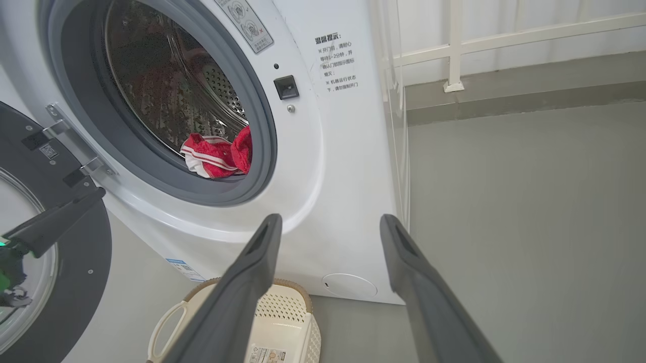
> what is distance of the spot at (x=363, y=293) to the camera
45.2 cm
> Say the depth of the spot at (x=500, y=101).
84.1 cm
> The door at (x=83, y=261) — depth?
36.8 cm
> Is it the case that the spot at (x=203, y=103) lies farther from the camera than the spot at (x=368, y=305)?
Yes
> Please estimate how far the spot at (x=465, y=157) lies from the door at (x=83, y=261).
91.3 cm
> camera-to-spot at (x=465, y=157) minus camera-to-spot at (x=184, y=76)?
15.1 cm
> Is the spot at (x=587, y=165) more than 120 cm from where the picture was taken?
No
